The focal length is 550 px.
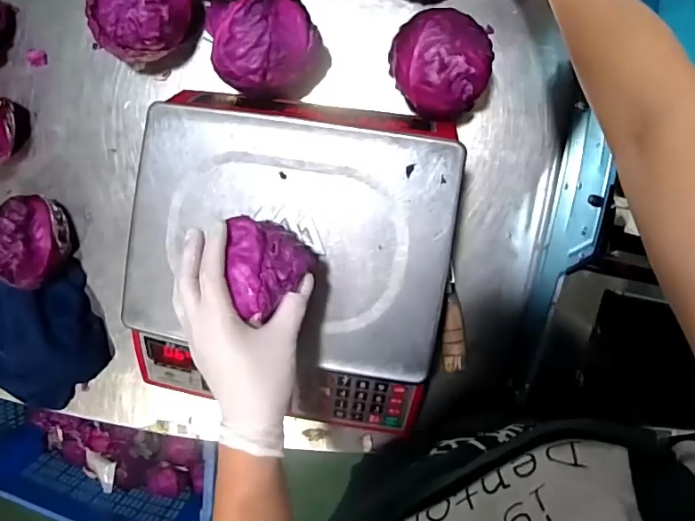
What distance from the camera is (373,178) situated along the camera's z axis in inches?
18.56

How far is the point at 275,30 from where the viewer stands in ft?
1.54

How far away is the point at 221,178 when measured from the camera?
1.573 feet

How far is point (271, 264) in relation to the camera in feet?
1.32

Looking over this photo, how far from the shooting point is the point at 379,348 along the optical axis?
1.593ft

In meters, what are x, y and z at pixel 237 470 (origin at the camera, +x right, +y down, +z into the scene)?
(-0.081, 0.162, 0.390)

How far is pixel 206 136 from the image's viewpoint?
0.48m

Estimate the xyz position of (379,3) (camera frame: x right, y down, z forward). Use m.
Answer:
(0.037, -0.280, 0.552)

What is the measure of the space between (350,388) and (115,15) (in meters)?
0.44

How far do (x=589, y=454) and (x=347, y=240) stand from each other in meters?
0.28

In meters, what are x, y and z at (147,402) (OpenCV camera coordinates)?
(-0.241, 0.181, 0.626)

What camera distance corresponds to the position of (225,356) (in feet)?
1.26

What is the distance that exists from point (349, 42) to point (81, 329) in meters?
0.45

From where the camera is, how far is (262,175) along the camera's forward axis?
47.8 cm

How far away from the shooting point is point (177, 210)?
490mm

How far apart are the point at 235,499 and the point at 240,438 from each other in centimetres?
5.3
